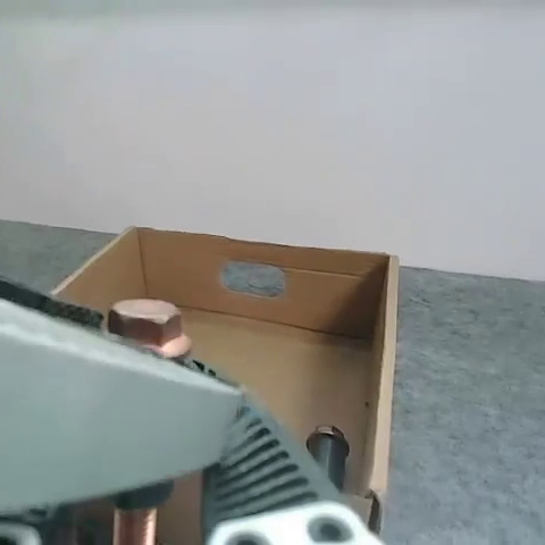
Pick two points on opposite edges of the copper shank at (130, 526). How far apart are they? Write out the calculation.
Real span ≈ 1.0 cm
Edges: (114, 526), (156, 526)
Span in pixels = 156 - 114 = 42 px
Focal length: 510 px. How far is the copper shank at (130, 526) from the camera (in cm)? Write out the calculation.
Depth = focal length × real span / span in pixels = 510 × 1.0 / 42 = 12.1 cm
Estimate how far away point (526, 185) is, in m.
0.394
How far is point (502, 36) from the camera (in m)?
0.355
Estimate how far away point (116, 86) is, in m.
0.467
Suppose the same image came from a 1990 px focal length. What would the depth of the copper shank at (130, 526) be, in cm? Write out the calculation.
Depth = focal length × real span / span in pixels = 1990 × 1.0 / 42 = 47.4 cm
